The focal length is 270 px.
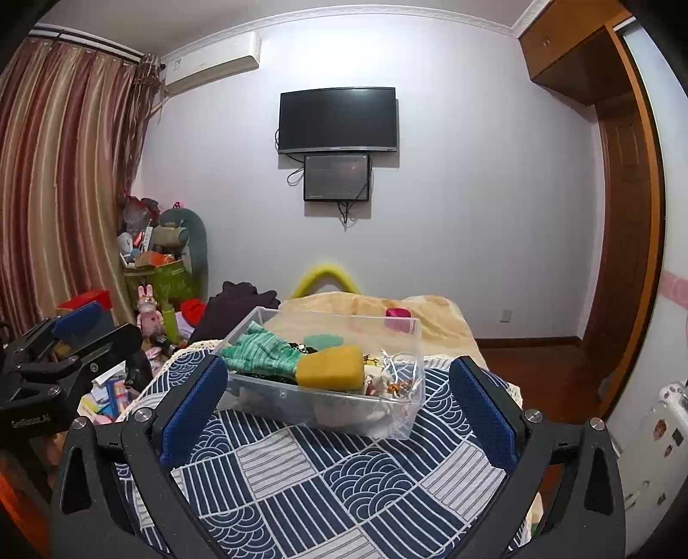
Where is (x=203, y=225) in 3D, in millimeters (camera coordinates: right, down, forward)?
(-938, -423, 1684)

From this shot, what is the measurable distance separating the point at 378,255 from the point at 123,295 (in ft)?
5.754

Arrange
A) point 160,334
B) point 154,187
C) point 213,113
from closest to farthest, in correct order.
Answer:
1. point 160,334
2. point 213,113
3. point 154,187

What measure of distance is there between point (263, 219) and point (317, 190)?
42.7 centimetres

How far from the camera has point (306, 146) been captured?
1.447 meters

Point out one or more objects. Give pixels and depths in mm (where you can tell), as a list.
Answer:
- green sponge (323, 341): 403 mm
- green knit glove (262, 355): 292 mm
- yellow sponge (331, 368): 245 mm
- clear plastic bin (301, 409)
- beige blanket (430, 318): 847 mm

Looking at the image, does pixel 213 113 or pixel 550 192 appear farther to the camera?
pixel 213 113

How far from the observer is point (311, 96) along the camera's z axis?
134.5 cm

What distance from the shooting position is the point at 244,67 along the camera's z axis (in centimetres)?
134.9

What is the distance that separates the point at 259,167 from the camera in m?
1.579

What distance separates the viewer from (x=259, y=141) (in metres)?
1.527

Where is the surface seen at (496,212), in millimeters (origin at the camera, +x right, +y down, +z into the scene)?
(1032, -471, 1442)

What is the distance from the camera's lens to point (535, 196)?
4.444ft

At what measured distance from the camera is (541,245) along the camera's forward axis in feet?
4.723

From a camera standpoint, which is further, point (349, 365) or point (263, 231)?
point (263, 231)

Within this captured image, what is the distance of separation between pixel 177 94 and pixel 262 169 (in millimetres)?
1152

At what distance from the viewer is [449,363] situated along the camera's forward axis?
0.359m

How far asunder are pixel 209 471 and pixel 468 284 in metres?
1.733
